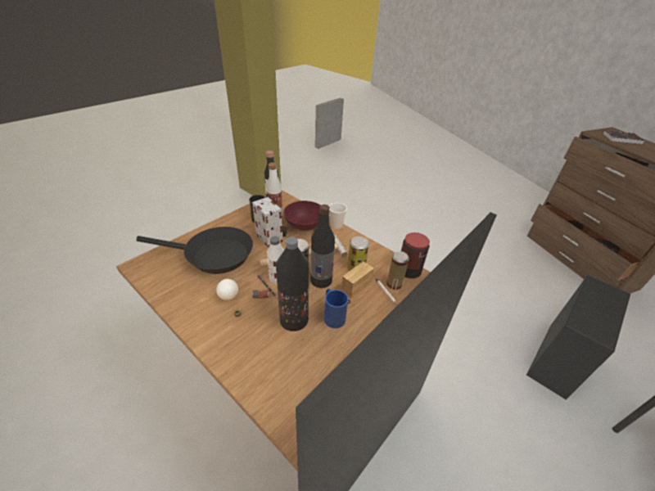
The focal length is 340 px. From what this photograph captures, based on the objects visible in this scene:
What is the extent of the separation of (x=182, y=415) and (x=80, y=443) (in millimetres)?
394

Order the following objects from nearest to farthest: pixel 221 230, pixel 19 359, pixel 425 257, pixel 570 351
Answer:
pixel 425 257
pixel 221 230
pixel 570 351
pixel 19 359

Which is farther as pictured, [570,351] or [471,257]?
[570,351]

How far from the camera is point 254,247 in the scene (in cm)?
130.8

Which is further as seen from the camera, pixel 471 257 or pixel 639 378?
pixel 639 378

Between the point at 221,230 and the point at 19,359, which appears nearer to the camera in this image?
the point at 221,230

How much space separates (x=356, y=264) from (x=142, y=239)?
756 mm

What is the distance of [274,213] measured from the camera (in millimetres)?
1234

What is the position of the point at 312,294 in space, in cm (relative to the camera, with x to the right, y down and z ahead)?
(-5.0, 16.1, 113.8)

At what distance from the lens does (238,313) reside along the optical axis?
1.050 m

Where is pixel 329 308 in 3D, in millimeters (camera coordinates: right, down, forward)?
(6, 179, 986)

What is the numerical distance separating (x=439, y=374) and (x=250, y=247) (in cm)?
115.9

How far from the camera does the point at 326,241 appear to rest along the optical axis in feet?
3.410

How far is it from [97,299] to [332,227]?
5.007 feet

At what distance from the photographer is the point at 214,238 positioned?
1.323 meters

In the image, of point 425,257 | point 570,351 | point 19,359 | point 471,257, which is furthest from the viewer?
point 19,359

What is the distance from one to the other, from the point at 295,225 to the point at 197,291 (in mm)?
434

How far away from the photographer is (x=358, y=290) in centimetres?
113.5

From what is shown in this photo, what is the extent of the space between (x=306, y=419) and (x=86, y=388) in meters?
1.560

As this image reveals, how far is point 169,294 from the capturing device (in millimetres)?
1111

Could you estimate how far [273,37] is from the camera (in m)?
2.285

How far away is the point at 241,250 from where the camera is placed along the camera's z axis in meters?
1.288

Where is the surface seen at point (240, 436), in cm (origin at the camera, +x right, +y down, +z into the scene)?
(-37.1, 81.4, 146.5)
